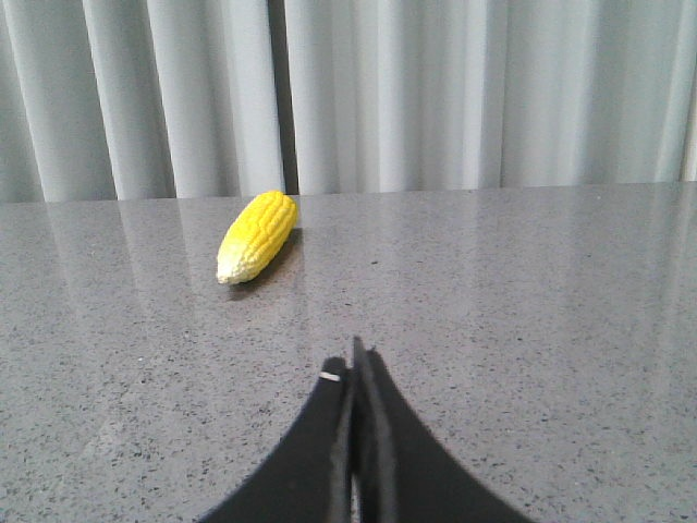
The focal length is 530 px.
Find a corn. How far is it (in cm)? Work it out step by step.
Position in the image: (255, 236)
Edge pixels: (232, 225), (276, 254)
Apparent size = sqrt((276 - 232)**2 + (254 - 225)**2) = 53 px
Actual size ~ 4.6 cm
Distance from the camera = focal length * actual size / apparent size = 530 * 4.6 / 53 = 46.0 cm
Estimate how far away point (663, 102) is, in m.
0.689
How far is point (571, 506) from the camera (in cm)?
21.8
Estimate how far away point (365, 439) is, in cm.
8.4
